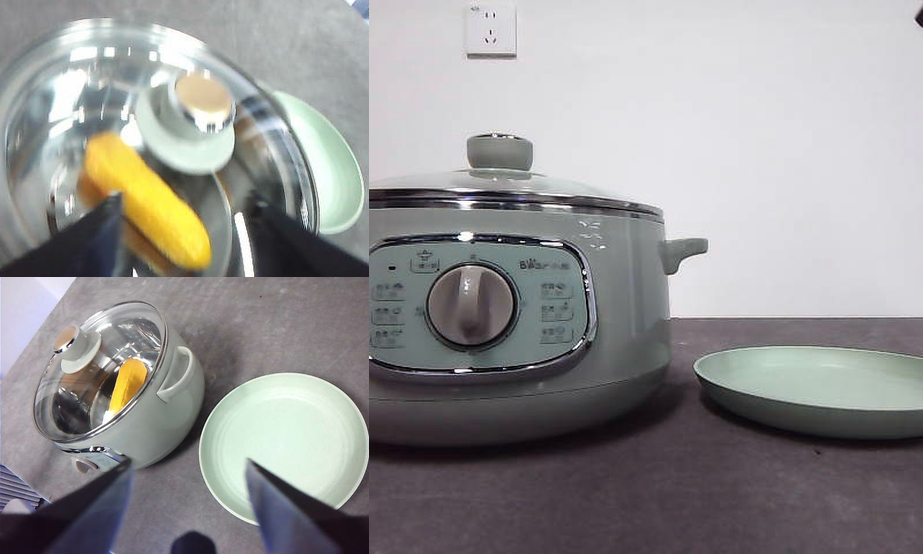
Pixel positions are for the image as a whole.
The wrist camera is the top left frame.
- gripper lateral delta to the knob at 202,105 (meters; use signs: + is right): +0.01
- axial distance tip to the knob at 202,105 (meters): 0.12
